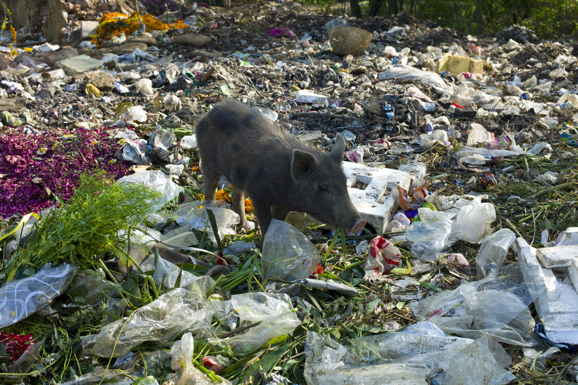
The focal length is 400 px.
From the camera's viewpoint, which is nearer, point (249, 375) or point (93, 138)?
point (249, 375)

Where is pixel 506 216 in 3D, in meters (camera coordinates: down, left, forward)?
(0.24, -2.16, 4.02)

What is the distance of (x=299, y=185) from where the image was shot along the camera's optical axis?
345cm

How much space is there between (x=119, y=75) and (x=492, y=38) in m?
11.5

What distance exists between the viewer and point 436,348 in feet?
8.05

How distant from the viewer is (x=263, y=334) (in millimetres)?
2535

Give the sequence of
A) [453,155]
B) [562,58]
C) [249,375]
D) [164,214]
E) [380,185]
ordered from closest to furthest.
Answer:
[249,375] < [164,214] < [380,185] < [453,155] < [562,58]

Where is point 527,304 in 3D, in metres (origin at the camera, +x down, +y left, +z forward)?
(0.78, -1.65, 2.81)

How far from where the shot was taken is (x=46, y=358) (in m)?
2.32

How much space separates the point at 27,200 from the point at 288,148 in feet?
10.3

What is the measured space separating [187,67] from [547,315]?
28.6 feet

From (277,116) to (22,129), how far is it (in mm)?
3766

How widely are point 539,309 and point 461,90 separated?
5894mm

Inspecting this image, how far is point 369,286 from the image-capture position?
3266 millimetres

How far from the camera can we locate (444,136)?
5832 millimetres

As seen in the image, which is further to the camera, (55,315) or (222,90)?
(222,90)

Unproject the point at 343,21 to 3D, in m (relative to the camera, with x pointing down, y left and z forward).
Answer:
(-5.61, -1.78, 13.27)

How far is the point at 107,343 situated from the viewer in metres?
2.30

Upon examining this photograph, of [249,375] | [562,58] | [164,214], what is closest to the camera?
[249,375]

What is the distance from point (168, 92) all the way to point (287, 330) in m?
6.25

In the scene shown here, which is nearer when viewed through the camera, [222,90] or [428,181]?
[428,181]

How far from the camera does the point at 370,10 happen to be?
16.2m

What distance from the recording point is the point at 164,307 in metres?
2.52
